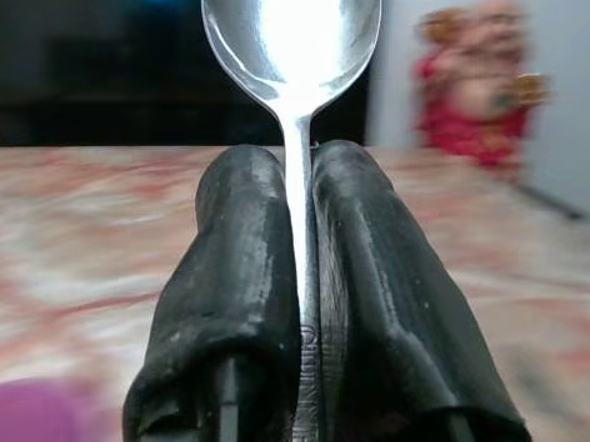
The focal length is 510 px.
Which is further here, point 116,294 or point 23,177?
point 23,177

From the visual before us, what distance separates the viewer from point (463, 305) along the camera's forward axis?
69 millimetres

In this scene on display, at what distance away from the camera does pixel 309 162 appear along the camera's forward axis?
0.105 m

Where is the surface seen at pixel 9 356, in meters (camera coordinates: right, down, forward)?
(-0.195, 0.093, 0.336)

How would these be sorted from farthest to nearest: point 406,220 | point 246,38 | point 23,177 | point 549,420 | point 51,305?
point 23,177
point 51,305
point 549,420
point 246,38
point 406,220

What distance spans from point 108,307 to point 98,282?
45 millimetres

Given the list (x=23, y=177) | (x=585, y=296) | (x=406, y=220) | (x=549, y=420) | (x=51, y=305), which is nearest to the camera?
(x=406, y=220)

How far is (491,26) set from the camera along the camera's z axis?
1.149 meters

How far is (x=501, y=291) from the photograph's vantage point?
458mm

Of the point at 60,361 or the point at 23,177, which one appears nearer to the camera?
the point at 60,361

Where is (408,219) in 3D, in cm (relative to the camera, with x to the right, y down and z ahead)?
(1.6, 0.0, 7.4)

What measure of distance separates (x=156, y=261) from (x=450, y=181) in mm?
551

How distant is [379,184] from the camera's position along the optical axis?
0.269ft

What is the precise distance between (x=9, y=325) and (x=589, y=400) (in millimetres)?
409

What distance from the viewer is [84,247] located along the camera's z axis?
1.605ft

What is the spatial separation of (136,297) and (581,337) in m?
0.357

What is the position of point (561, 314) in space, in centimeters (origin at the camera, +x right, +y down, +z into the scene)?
(22.6, 7.9, 43.2)

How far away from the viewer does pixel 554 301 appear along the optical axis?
449 millimetres

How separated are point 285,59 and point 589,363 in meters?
0.359

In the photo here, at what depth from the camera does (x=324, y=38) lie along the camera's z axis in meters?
0.116

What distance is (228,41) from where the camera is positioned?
0.116 m

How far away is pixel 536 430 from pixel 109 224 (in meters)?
0.444

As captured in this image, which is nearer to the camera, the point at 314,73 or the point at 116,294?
the point at 314,73
